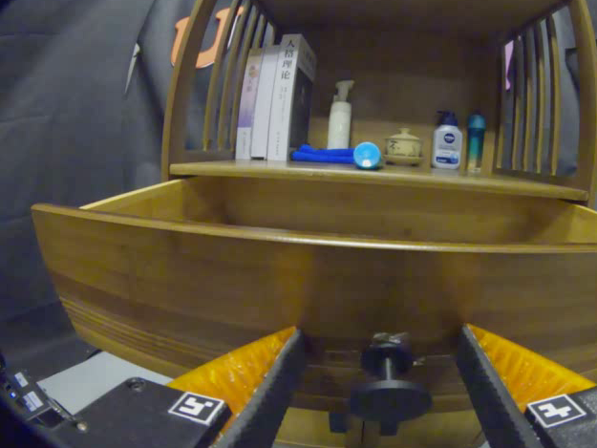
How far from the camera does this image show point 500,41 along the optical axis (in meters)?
0.475

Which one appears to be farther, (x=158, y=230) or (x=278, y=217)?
(x=278, y=217)

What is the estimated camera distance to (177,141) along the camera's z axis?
0.365 m

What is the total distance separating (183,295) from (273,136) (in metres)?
0.424

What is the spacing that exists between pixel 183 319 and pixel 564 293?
221 mm

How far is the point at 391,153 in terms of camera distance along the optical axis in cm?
57.5

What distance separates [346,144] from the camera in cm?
60.9

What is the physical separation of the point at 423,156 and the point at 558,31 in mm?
994

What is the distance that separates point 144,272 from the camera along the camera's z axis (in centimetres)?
16.9

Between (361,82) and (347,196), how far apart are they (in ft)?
1.307

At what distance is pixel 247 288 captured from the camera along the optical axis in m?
0.152

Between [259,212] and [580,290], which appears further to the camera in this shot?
[259,212]

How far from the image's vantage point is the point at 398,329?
0.142 m

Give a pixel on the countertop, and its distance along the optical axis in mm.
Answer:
(382, 175), 318 mm

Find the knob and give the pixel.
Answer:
(389, 385)

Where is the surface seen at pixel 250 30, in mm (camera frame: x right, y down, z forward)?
(-128, -417, 479)

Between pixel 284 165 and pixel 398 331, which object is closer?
pixel 398 331

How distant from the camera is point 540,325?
0.124 meters

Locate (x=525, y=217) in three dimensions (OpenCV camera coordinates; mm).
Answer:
(303, -8, 334)
